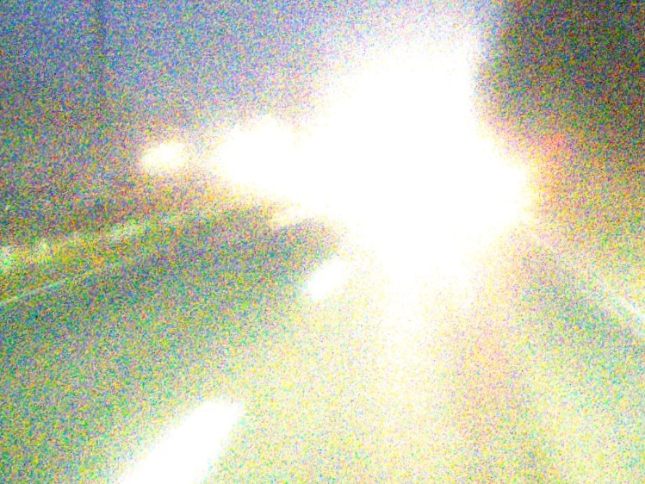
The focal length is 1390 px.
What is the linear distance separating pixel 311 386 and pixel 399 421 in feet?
4.57

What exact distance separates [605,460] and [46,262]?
15.9 m

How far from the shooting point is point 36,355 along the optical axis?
11.8 meters

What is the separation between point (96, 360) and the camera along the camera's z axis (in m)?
10.9

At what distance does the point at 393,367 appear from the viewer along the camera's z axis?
1032cm

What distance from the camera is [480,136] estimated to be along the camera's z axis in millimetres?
29394

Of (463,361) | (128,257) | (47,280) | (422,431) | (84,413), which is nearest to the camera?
(422,431)

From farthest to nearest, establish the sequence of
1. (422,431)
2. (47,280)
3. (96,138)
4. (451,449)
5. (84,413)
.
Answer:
(96,138)
(47,280)
(84,413)
(422,431)
(451,449)

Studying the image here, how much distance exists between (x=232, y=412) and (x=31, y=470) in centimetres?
149

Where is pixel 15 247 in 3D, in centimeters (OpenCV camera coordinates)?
(-477, 6, 2243)

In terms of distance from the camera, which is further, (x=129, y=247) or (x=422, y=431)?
(x=129, y=247)

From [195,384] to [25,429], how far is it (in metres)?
1.58

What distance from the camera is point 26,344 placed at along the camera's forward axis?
12142mm

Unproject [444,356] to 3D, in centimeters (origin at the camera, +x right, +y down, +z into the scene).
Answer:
(91, 81, 1031)

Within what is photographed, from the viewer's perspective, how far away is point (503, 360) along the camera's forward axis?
1054 centimetres

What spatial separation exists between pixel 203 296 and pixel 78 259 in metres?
6.77

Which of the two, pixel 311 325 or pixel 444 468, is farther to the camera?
pixel 311 325

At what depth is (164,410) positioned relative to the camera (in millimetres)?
8549

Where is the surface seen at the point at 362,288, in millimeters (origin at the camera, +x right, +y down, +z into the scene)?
(450, 505, 15807)

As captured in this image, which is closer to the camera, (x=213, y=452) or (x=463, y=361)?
(x=213, y=452)

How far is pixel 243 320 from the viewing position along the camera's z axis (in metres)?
13.0

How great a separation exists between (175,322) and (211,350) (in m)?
1.91

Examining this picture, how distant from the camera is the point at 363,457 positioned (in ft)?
23.6
